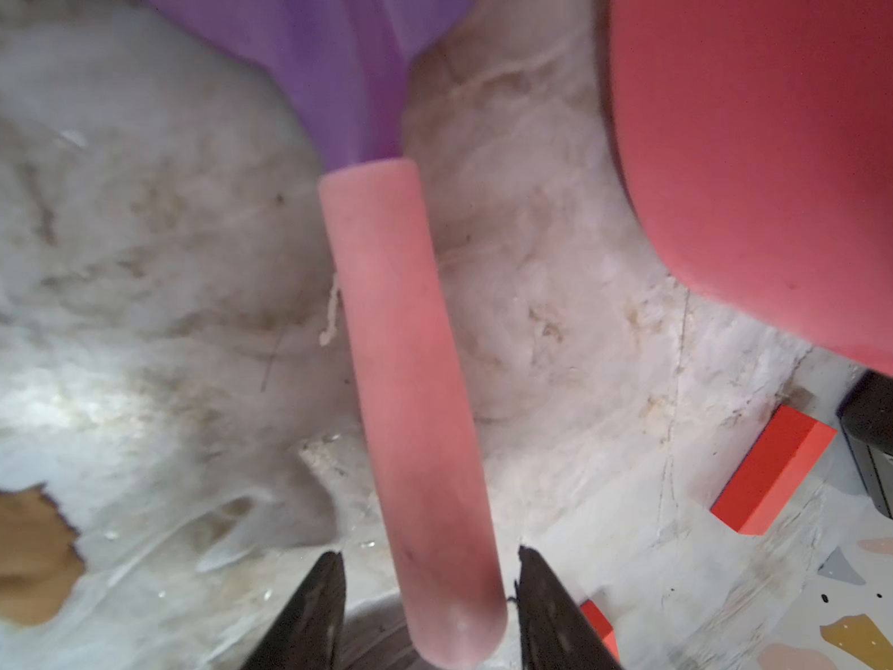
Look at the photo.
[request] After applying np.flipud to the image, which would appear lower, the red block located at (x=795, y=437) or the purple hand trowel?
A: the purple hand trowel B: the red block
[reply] A: the purple hand trowel
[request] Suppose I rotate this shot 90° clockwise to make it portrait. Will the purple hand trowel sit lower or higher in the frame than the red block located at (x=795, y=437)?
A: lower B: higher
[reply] B: higher
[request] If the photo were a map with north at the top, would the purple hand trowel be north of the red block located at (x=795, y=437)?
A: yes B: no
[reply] A: yes
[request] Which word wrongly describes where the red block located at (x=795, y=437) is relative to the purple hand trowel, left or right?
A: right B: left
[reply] B: left
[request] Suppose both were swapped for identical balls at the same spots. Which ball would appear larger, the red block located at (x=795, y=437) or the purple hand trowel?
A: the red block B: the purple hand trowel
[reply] B: the purple hand trowel
